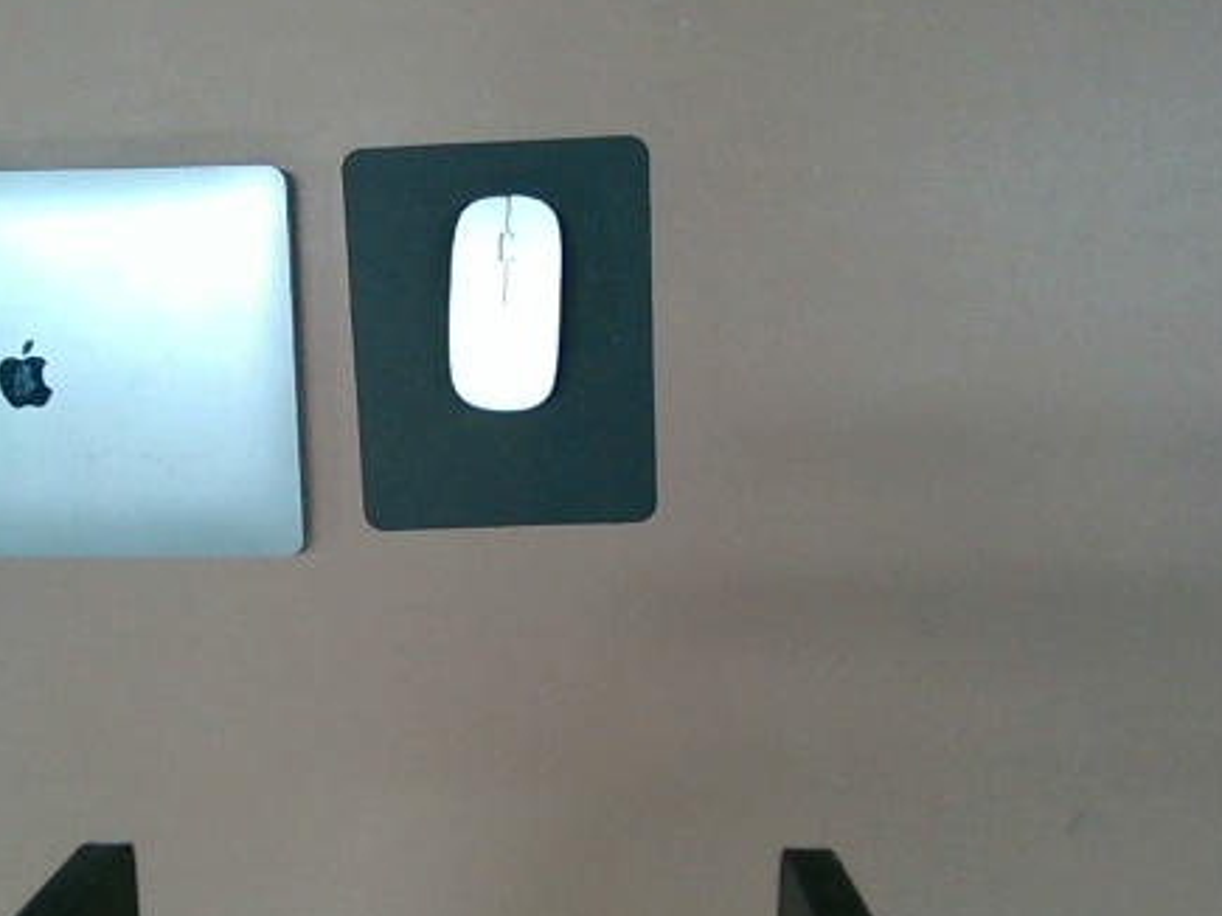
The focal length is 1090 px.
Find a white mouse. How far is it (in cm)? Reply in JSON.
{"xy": [507, 234], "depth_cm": 57.3}
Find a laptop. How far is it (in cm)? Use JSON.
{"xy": [15, 361], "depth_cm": 59.7}
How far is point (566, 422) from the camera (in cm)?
60.5
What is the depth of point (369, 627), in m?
0.629
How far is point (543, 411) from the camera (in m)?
0.604
